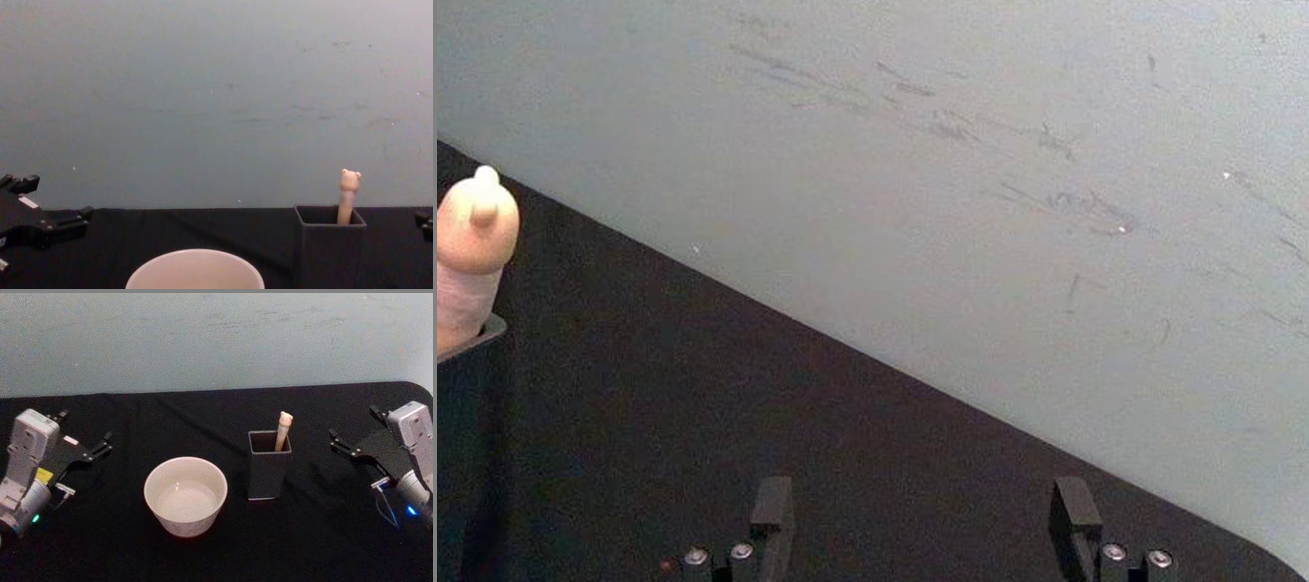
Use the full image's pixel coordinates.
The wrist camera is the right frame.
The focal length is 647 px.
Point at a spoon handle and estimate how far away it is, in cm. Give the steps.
Position in the image: (463, 269)
Edge pixels: (454, 348), (483, 165)
Size in pixels = √((483 - 454)² + (348 - 165)²) = 185 px
Actual size ≈ 4.6 cm
Depth = focal length × actual size / size in pixels = 647 × 4.6 / 185 = 16.1 cm
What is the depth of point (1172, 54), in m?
0.35
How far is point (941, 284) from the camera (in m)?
0.43
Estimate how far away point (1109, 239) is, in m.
0.39
